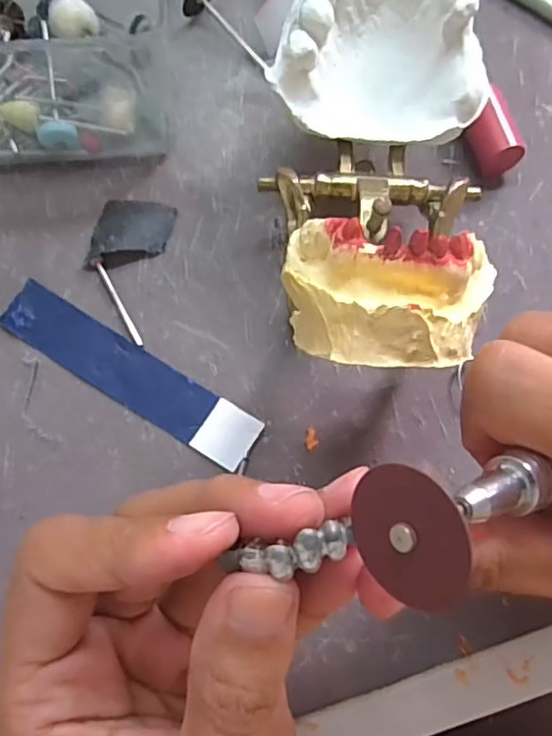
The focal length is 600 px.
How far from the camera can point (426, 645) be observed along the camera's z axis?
0.637 ft

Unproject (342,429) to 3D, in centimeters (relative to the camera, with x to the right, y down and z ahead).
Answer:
(2.4, 2.3, 21.7)

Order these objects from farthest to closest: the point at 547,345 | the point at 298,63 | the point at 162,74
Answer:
1. the point at 162,74
2. the point at 298,63
3. the point at 547,345

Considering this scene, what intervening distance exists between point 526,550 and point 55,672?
0.108 meters

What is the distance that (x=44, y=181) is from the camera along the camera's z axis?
247 mm

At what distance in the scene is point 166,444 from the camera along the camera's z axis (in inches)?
8.42

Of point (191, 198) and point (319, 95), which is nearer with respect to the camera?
point (319, 95)

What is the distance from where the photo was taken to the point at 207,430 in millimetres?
214

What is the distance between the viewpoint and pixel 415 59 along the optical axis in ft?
0.725

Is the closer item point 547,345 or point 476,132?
point 547,345

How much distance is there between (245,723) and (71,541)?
5.1 cm

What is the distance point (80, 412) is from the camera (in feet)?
0.712

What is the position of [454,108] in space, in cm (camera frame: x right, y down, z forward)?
(6.0, -8.6, 21.1)

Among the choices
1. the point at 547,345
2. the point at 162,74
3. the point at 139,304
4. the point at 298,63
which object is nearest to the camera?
the point at 547,345

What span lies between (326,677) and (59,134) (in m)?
0.218

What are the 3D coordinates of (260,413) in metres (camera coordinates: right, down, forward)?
(-0.006, 0.017, 0.218)

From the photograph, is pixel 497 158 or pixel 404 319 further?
pixel 497 158

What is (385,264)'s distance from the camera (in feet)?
0.501

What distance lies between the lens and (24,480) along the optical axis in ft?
0.688

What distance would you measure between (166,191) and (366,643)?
18.5 centimetres

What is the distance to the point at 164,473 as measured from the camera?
21.0 centimetres

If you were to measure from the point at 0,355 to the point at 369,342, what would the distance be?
142mm

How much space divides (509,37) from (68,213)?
0.203 metres
